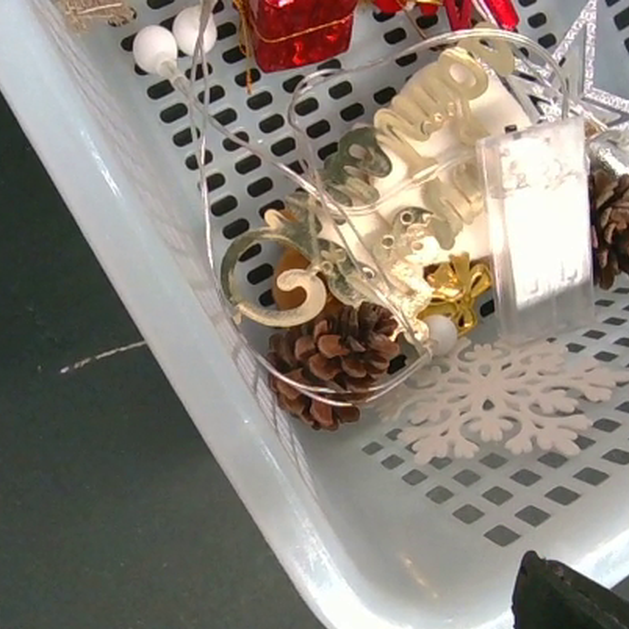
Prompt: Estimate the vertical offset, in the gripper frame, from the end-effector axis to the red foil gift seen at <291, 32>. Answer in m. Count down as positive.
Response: -0.088

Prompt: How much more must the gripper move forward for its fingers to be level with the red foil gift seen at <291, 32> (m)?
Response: 0.162

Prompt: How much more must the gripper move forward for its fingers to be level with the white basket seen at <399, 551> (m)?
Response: 0.055

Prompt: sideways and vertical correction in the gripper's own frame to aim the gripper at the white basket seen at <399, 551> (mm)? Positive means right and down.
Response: (37, 40)

